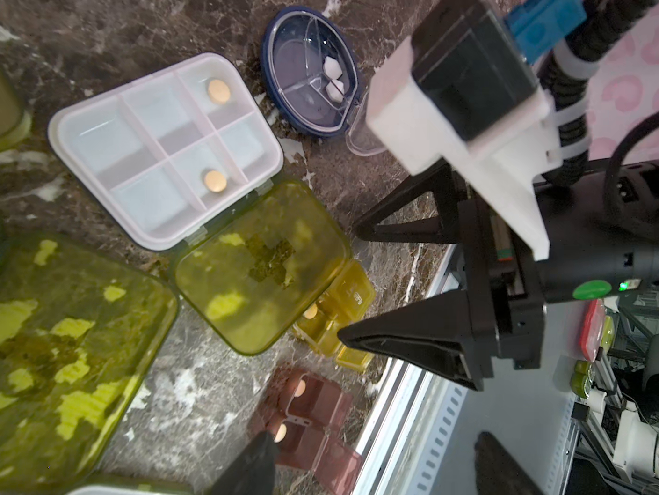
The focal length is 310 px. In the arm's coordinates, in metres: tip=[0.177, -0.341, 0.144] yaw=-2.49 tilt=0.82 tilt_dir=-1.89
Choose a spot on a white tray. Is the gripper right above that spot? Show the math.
White tray: pixel (139, 140)
Going straight down, the gripper lands at: (231, 350)
Offset right in the picture: about -0.045 m
Offset up in the picture: about 0.106 m
Picture right, in the arm's axes = (cos(yaw), sin(yaw)) = (cos(-2.49), sin(-2.49)) = (-0.795, -0.606)
Picture up, in the arm's axes = (-sin(yaw), cos(yaw)) = (0.606, -0.795)
Move = offset right * picture right + offset up * picture up = -0.045 * (-0.795, -0.606) + 0.106 * (0.606, -0.795) = (0.100, -0.057) m
New position = tip + move = (0.177, -0.341) + (0.100, -0.057) = (0.277, -0.398) m
Length of the move = sqrt(0.100^2 + (-0.057)^2) = 0.115 m
Lined up (within 0.02 m)? 0.115 >= 0.02, so no
